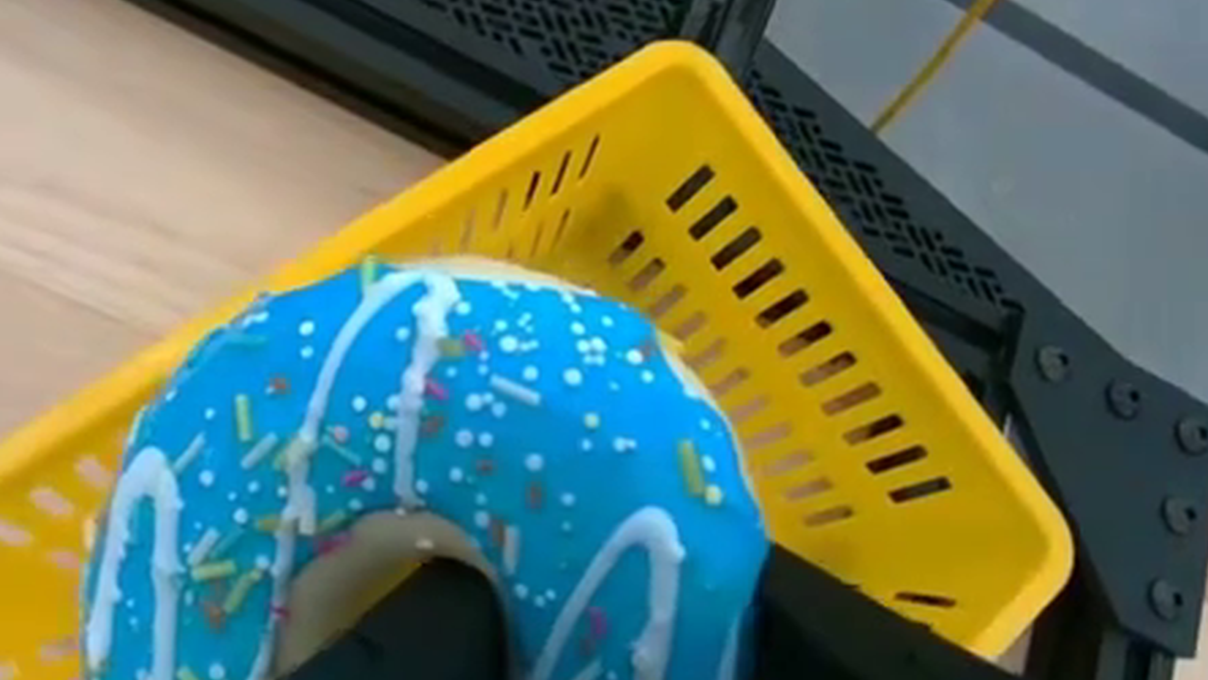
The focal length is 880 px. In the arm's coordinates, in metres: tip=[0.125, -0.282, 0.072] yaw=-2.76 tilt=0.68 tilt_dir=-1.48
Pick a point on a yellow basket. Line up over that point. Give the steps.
Yellow basket: pixel (844, 374)
Where the gripper would land: (602, 555)
Gap right in the image ≈ 0.059 m
Gap up in the image ≈ 0.039 m
Image right, in the arm's axes = (cos(yaw), sin(yaw)) = (cos(-2.76), sin(-2.76)) = (-0.928, -0.372)
Image up, in the arm's axes = (-sin(yaw), cos(yaw)) = (0.372, -0.928)
Move = gap right × image right + gap up × image up = 0.059 × (-0.928, -0.372) + 0.039 × (0.372, -0.928) = (-0.040, -0.058) m
Target = tip + move = (0.125, -0.282) + (-0.040, -0.058) = (0.085, -0.340) m
Length of the move = √((-0.040)² + (-0.058)²) = 0.070 m
Lined up to begin with (within 0.02 m)? 0.070 ≥ 0.02, so no
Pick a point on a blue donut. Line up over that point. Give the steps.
Blue donut: pixel (433, 523)
Where the gripper would land: (602, 555)
Gap right in the image ≈ -0.023 m
Gap up in the image ≈ 0.001 m
Image right, in the arm's axes = (cos(yaw), sin(yaw)) = (cos(-2.76), sin(-2.76)) = (-0.928, -0.372)
Image up, in the arm's axes = (-sin(yaw), cos(yaw)) = (0.372, -0.928)
Move = gap right × image right + gap up × image up = -0.023 × (-0.928, -0.372) + 0.001 × (0.372, -0.928) = (0.022, 0.008) m
Target = tip + move = (0.125, -0.282) + (0.022, 0.008) = (0.147, -0.274) m
Length of the move = √(0.022² + 0.008²) = 0.023 m
Lined up to begin with (within 0.02 m)? 0.023 ≥ 0.02, so no
